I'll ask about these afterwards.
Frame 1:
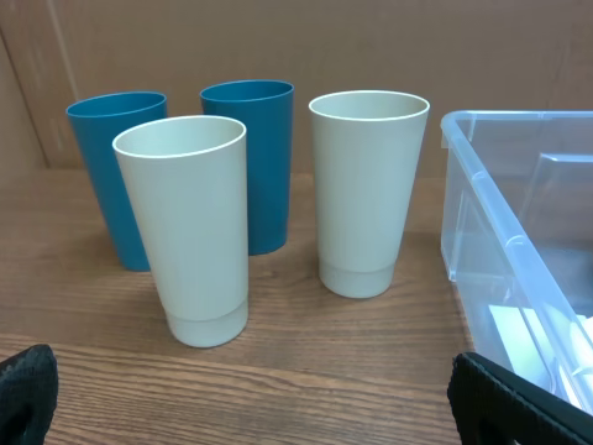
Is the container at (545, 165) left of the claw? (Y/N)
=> N.
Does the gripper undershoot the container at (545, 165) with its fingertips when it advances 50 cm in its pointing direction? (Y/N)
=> N.
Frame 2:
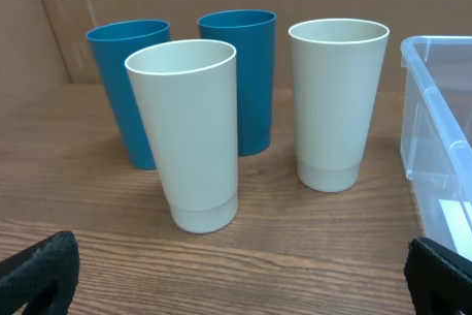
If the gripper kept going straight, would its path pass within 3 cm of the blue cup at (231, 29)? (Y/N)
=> Y.
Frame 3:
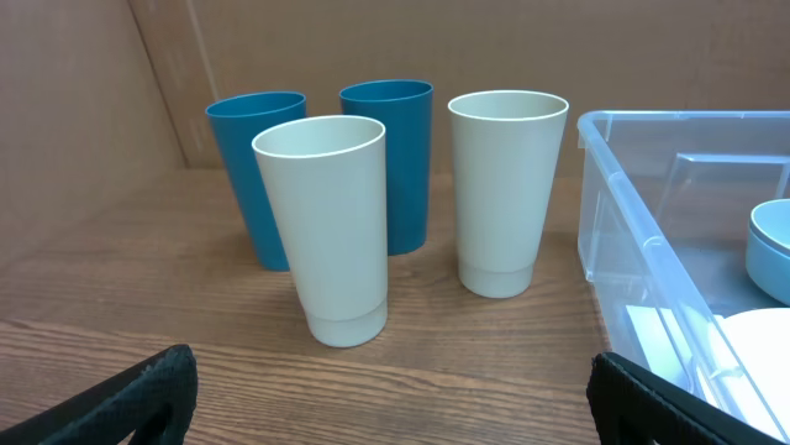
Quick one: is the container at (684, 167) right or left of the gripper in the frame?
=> Right.
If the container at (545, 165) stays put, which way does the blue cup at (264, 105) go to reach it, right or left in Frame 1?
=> Right.
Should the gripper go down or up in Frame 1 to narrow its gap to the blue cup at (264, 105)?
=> Up.
